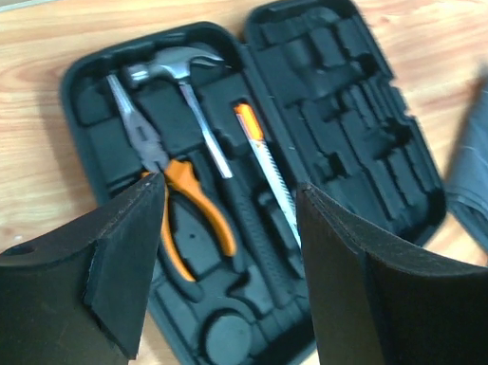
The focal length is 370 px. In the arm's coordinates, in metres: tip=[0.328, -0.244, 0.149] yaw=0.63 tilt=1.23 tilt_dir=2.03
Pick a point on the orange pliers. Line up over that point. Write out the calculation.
Orange pliers: pixel (145, 141)
Spot straight below the gripper: (150, 217)
Gap right in the picture: about -0.013 m
Gap up in the picture: about 0.048 m
Picture right, in the arm's axes = (cos(yaw), sin(yaw)) = (cos(0.63), sin(0.63)) = (0.808, 0.589)
Picture up, in the arm's axes = (-sin(yaw), cos(yaw)) = (-0.589, 0.808)
Move = gap right * picture right + gap up * picture up = -0.013 * (0.808, 0.589) + 0.048 * (-0.589, 0.808) = (-0.039, 0.031) m
Target = tip + move = (0.328, -0.244) + (-0.039, 0.031) = (0.289, -0.213) m
Distance to move = sqrt((-0.039)^2 + 0.031^2) = 0.050 m
Lined up to begin with (within 0.02 m)? 0.050 >= 0.02, so no
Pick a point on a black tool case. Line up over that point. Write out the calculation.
Black tool case: pixel (310, 68)
Spot straight below the gripper: (150, 217)
Gap right in the picture: about 0.133 m
Gap up in the picture: about 0.145 m
Picture right, in the arm's axes = (cos(yaw), sin(yaw)) = (cos(0.63), sin(0.63)) = (0.808, 0.589)
Picture up, in the arm's axes = (-sin(yaw), cos(yaw)) = (-0.589, 0.808)
Move = gap right * picture right + gap up * picture up = 0.133 * (0.808, 0.589) + 0.145 * (-0.589, 0.808) = (0.022, 0.195) m
Target = tip + move = (0.328, -0.244) + (0.022, 0.195) = (0.350, -0.049) m
Distance to move = sqrt(0.022^2 + 0.195^2) = 0.196 m
Lined up to begin with (within 0.02 m)? 0.196 >= 0.02, so no
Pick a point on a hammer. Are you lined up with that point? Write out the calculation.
Hammer: pixel (173, 62)
Spot straight below the gripper: (150, 217)
Gap right in the picture: about -0.001 m
Gap up in the picture: about 0.111 m
Picture right, in the arm's axes = (cos(yaw), sin(yaw)) = (cos(0.63), sin(0.63)) = (0.808, 0.589)
Picture up, in the arm's axes = (-sin(yaw), cos(yaw)) = (-0.589, 0.808)
Move = gap right * picture right + gap up * picture up = -0.001 * (0.808, 0.589) + 0.111 * (-0.589, 0.808) = (-0.066, 0.089) m
Target = tip + move = (0.328, -0.244) + (-0.066, 0.089) = (0.262, -0.155) m
Distance to move = sqrt((-0.066)^2 + 0.089^2) = 0.111 m
Lined up (within 0.02 m)? 0.111 >= 0.02, so no
